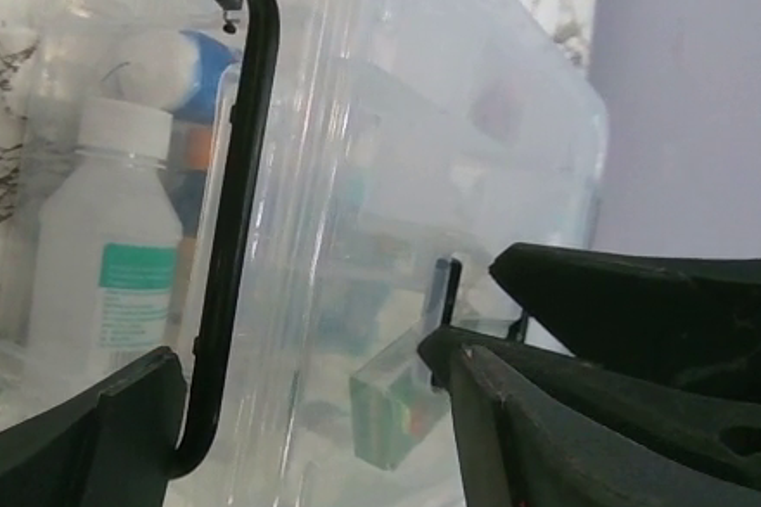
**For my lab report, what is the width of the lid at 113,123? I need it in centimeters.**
1.6

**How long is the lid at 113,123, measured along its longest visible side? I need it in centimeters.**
3.1

